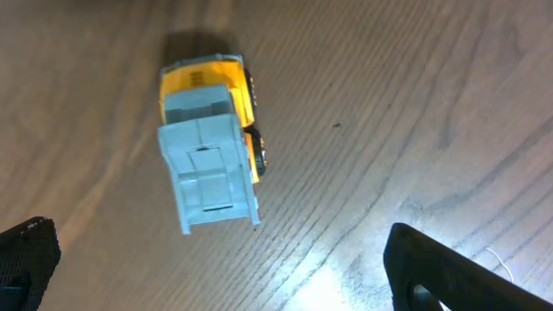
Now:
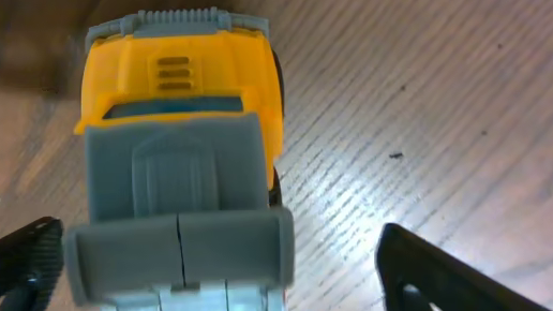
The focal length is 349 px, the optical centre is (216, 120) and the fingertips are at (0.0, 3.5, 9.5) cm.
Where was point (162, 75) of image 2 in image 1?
[192, 79]
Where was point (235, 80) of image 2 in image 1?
[222, 78]
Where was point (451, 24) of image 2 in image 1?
[349, 47]
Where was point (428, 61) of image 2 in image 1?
[341, 69]
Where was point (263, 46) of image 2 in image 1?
[236, 66]
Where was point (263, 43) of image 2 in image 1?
[237, 64]
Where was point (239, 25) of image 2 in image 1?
[226, 58]
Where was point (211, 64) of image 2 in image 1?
[212, 73]
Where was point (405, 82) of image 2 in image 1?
[331, 81]
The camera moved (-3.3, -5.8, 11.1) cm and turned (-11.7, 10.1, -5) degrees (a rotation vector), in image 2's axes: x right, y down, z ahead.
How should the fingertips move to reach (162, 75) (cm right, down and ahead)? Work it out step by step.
In image 1: (192, 79)
Lens distortion: small
With the camera's turn undone = (192, 79) rotated by (11.7, -10.1, 5) degrees = (133, -3)
Parallax in y = -3 - 75 = -78 px
Pixels from centre = -3 - 120 = -123 px
Depth = (focal length × move down - pixels from centre × move ahead) / parallax = (349 × (-5.8) - (-123) × 11.1) / (-78) = (-2024.2 - (-1365.3)) / (-78) = -658.9 / (-78) = 8.4 cm
Right of the camera = (x - centre x) × depth / focal length = (162 - 216) × 8.4 / 349 = -1.3 cm
Down from the camera = (y - centre y) × depth / focal length = (75 - 120) × 8.4 / 349 = -1.1 cm
From the fingertips = (right, down, depth) - fingertips = (-1.3, -1.1, 8.4) - (0.0, 3.5, 9.5) = (-1.3, -4.6, -1.1) cm
Would closing now pinch that exact spot? no
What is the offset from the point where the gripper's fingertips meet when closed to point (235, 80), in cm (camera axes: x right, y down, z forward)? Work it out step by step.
In image 1: (222, 78)
Lens distortion: small
With the camera's turn undone = (222, 78) rotated by (11.7, -10.1, 5) degrees = (166, 0)
Parallax in y = 0 - 80 = -80 px
Pixels from centre = 0 - 120 = -120 px
Depth = (focal length × move down - pixels from centre × move ahead) / parallax = (349 × (-5.8) - (-120) × 11.1) / (-80) = (-2024.2 - (-1332)) / (-80) = -692.2 / (-80) = 8.7 cm
Right of the camera = (x - centre x) × depth / focal length = (235 - 216) × 8.7 / 349 = 0.5 cm
Down from the camera = (y - centre y) × depth / focal length = (80 - 120) × 8.7 / 349 = -1.0 cm
From the fingertips = (right, down, depth) - fingertips = (0.5, -1.0, 8.7) - (0.0, 3.5, 9.5) = (0.5, -4.5, -0.8) cm
Would closing now pinch that exact spot? no
